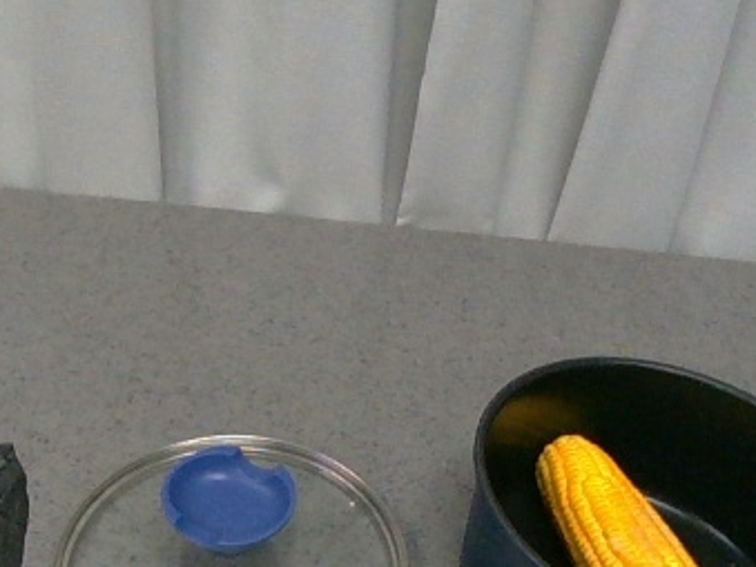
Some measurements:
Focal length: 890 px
Which way, and how far, should the hand shift sideways to be centered on the pot at (703, 447)? Write numbers in words.

right by one hundred ninety-two millimetres

To center the gripper's aim on the corn at (634, 563), which vertical direction in the camera picture?

down

Tell me how much farther the gripper must advance to line up with the corn at (634, 563). Write numbers in words.

one hundred ninety-six millimetres

